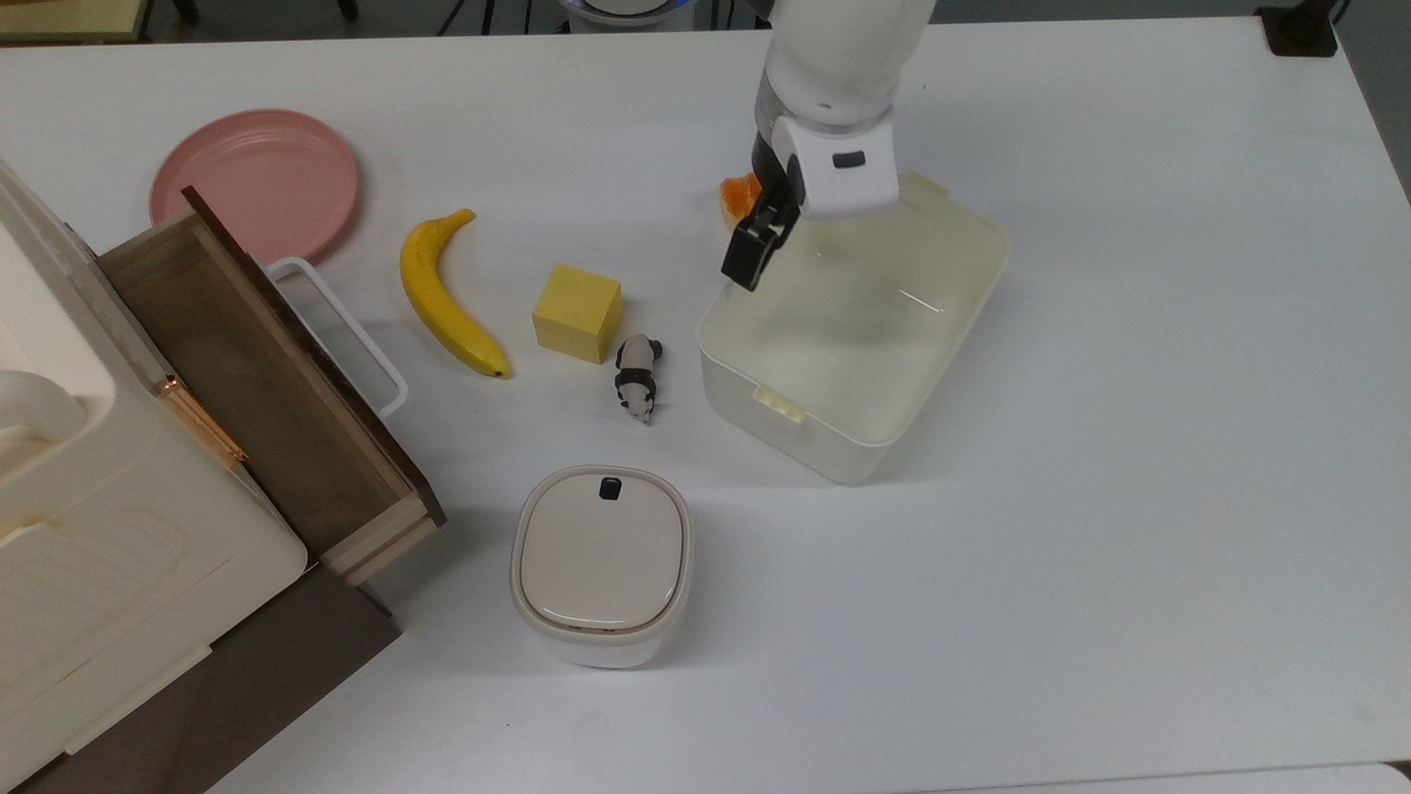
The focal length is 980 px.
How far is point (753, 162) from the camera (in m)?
0.717
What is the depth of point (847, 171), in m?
0.630
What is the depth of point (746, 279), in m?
0.758
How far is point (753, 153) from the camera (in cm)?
71.4
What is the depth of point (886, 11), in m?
0.534
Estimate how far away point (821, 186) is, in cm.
62.6
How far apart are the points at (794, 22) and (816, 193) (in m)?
0.106
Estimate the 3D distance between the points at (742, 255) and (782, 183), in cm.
6.6
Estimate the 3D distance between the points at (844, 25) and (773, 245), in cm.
23.6
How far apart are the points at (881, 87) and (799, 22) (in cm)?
7.3
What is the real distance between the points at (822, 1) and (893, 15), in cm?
3.9
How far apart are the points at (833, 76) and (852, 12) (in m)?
0.050
